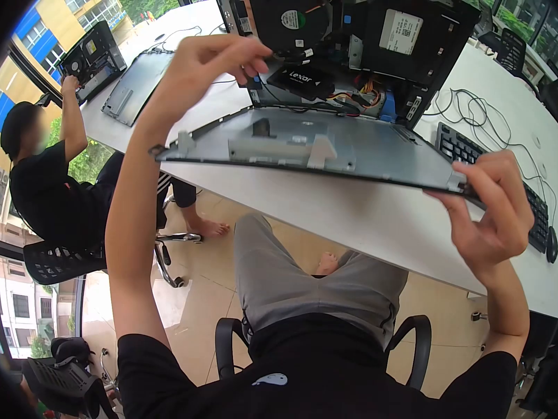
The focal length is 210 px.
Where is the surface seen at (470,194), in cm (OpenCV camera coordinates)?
(14.4, -1.1, 11.3)

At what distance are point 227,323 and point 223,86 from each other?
593mm

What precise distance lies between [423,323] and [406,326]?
0.086 m

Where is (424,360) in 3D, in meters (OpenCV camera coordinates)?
(0.369, 0.396, 0.351)

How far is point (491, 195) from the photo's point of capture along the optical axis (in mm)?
95

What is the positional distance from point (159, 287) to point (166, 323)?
0.225 metres

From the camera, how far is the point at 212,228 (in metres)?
1.091

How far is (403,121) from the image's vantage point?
311 mm

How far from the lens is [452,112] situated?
13.02 inches

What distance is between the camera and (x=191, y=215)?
1.014 meters

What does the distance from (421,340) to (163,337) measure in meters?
0.565

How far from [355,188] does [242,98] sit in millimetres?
331

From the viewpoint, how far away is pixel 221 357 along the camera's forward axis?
0.438 meters

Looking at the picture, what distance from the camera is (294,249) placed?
3.206 feet

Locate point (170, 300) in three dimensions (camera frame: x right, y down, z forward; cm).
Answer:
(-65.0, 53.4, 107.3)

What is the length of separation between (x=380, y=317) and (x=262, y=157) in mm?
493

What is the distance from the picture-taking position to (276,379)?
227 millimetres

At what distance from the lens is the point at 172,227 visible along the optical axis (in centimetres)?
110.0
